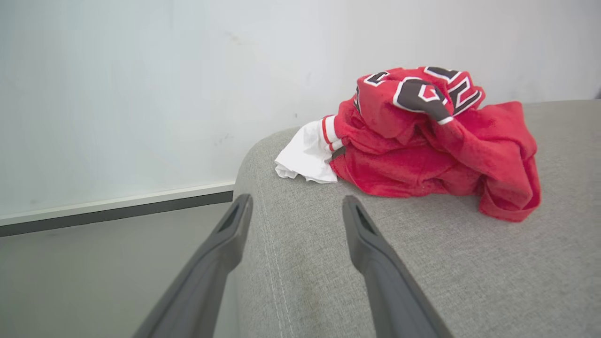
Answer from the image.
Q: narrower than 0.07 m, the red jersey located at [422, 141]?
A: No
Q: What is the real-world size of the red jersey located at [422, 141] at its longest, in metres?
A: 0.15 m
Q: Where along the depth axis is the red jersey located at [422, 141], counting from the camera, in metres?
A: 0.17 m
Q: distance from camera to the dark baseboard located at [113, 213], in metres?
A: 0.61 m
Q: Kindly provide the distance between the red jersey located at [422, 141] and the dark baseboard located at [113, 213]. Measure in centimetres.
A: 75 cm
